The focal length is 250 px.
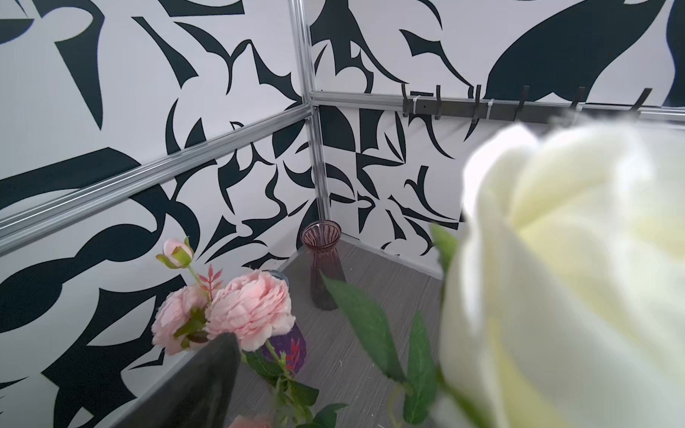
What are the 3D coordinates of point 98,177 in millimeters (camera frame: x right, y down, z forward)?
(-408, -59, 430)

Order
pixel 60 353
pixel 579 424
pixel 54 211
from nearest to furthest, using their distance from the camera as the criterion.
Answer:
pixel 579 424 → pixel 54 211 → pixel 60 353

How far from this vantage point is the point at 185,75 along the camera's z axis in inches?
19.26

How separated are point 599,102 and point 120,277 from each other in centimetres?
93.4

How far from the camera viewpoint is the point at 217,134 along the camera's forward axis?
1.882ft

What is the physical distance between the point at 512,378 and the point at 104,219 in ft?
1.992

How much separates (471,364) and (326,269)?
0.550m

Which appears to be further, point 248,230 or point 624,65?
point 248,230

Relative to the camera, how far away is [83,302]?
0.463 m

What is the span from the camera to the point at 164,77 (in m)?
0.464

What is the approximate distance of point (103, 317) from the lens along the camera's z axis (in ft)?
1.625

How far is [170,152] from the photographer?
50.6 cm

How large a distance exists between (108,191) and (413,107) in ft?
2.001

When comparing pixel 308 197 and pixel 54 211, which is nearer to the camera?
pixel 54 211

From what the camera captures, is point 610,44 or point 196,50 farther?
point 196,50

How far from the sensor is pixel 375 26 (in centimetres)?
57.5

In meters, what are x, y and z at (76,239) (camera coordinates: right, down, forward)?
(-0.444, 0.039, 0.434)

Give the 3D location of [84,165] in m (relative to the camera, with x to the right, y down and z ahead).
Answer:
(-0.414, -0.074, 0.413)

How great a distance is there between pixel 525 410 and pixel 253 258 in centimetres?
77.1

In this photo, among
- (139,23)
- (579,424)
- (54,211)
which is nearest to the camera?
(579,424)

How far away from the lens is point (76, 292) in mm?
452

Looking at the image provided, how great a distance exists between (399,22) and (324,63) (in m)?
0.229

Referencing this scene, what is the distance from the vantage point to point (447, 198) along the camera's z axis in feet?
2.223
